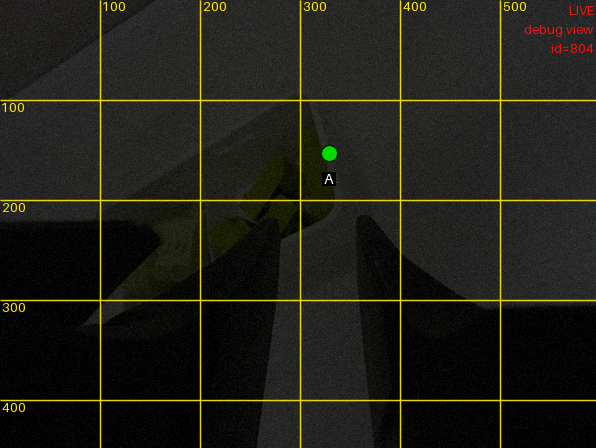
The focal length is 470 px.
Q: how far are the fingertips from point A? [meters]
Roughly 0.124 m
